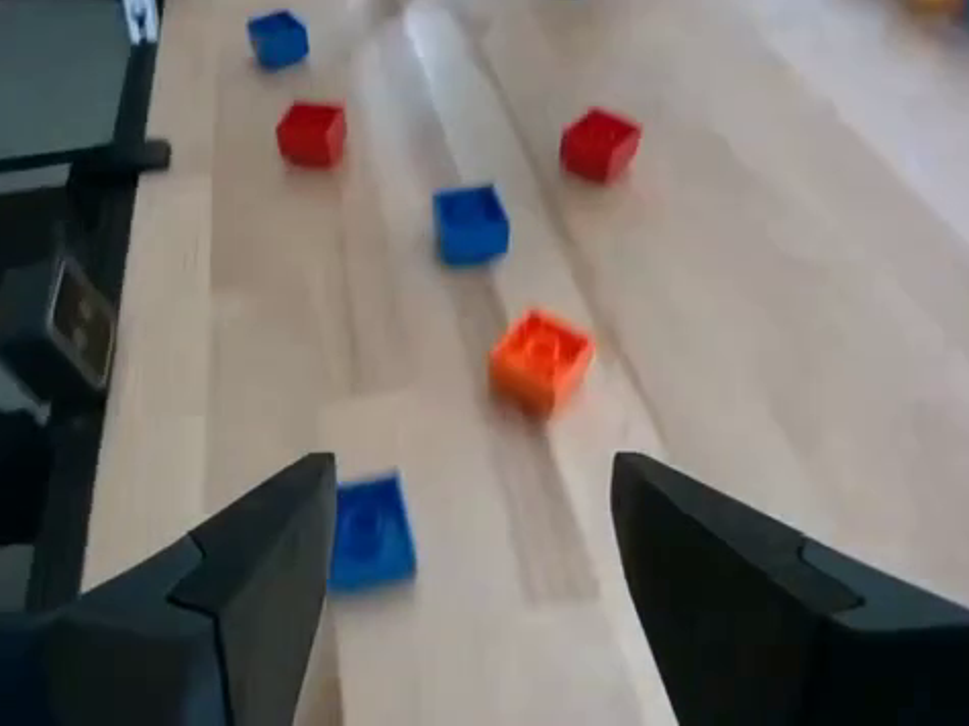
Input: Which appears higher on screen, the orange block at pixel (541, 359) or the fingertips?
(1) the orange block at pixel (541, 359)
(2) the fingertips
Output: 1
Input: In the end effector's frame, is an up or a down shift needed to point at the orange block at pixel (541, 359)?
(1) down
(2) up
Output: 1
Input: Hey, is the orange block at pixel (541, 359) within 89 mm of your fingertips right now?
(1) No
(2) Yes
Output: 1
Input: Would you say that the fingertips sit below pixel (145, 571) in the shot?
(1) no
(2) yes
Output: 1
